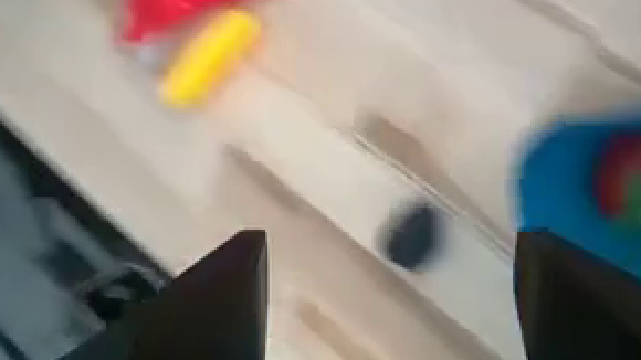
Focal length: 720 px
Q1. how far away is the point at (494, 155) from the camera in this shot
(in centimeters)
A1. Depth: 27.5 cm.

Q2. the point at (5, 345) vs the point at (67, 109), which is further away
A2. My answer is the point at (5, 345).

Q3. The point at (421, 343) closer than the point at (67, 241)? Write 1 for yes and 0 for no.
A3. 1

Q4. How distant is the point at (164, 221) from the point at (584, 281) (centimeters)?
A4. Roughly 32.4 cm in a straight line.

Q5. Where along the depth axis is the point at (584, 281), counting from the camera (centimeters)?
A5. 8.4 cm or so.

